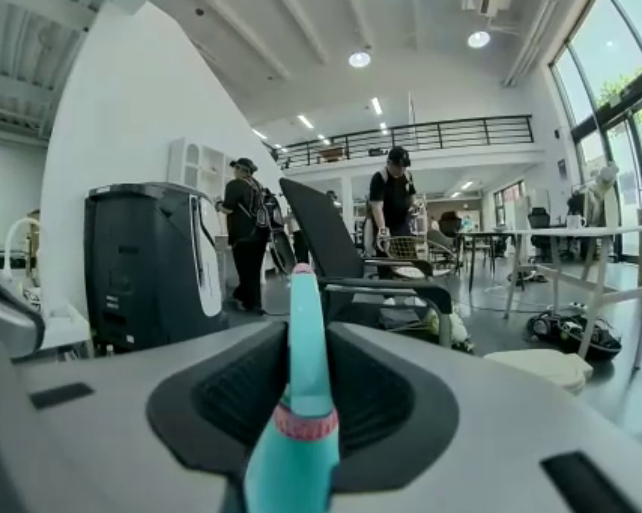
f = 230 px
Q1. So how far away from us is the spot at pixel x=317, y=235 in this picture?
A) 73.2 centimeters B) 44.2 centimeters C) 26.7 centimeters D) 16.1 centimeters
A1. A)

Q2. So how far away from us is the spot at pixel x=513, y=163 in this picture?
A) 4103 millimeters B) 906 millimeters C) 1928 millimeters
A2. A)

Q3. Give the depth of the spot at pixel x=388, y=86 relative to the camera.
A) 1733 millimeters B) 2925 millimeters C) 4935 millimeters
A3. C)

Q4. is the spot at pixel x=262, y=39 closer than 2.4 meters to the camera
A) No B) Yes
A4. A)

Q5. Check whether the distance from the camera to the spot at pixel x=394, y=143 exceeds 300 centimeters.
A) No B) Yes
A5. B)

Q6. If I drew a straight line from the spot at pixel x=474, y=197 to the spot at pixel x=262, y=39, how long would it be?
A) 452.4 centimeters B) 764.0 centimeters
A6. B)

